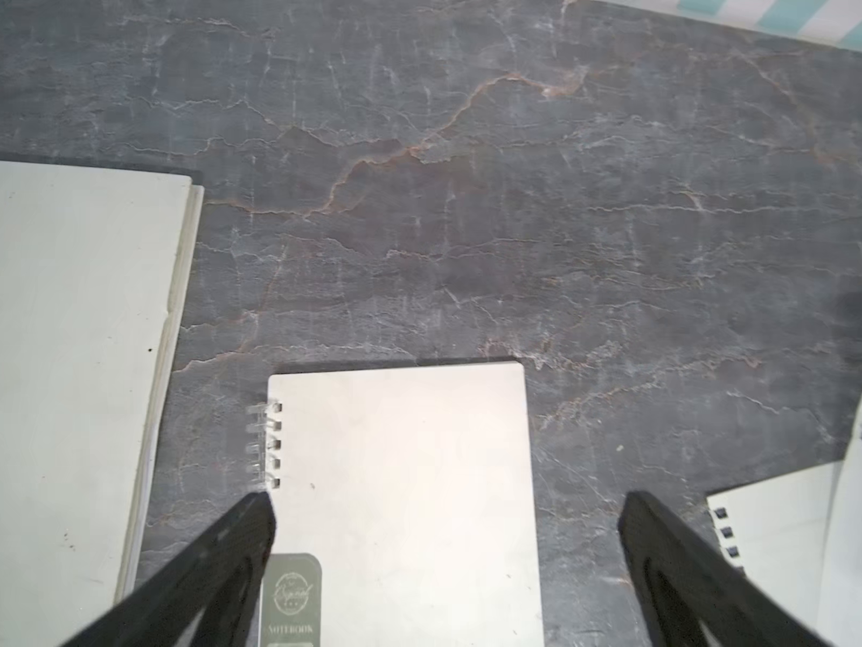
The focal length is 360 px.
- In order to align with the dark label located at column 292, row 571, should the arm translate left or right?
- left
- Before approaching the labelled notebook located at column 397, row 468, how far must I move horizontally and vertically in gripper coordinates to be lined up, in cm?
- 2.4 centimetres left, 7.9 centimetres down
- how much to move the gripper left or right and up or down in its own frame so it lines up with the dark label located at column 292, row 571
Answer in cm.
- 8.2 centimetres left, 12.3 centimetres down
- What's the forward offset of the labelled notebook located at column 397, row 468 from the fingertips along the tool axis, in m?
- roughly 0.085 metres
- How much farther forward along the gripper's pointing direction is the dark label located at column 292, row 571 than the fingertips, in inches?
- roughly 2.2 inches
